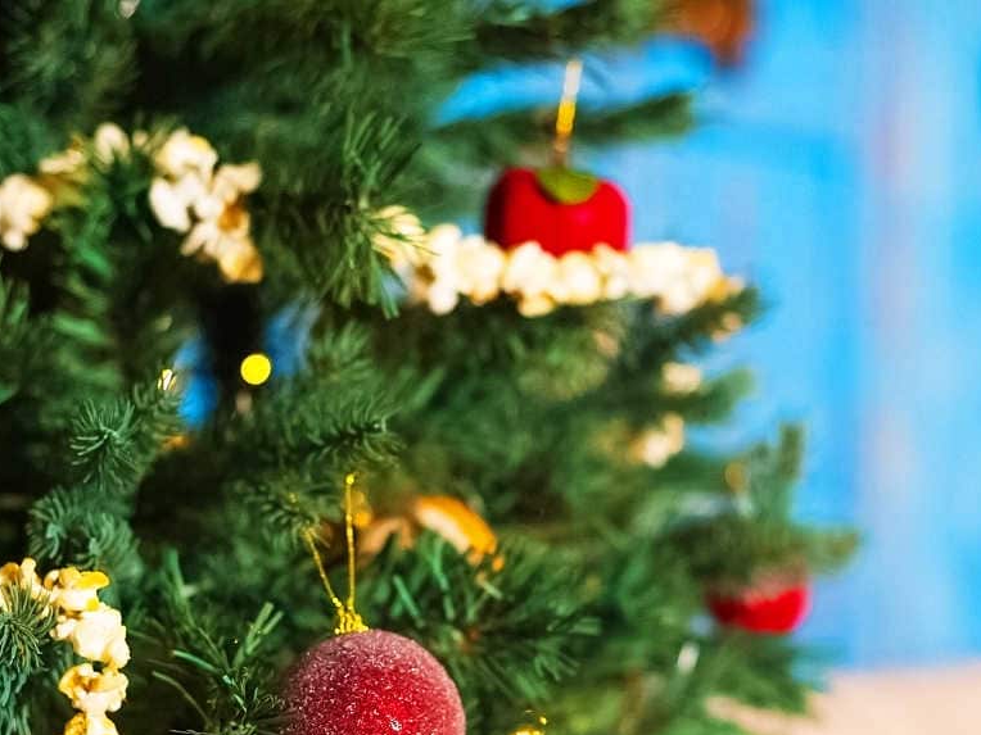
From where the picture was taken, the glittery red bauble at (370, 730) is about 23.2 in away.
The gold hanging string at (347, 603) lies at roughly 25.4 in from the camera.
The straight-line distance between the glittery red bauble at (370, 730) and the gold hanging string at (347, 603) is 2.6 in.
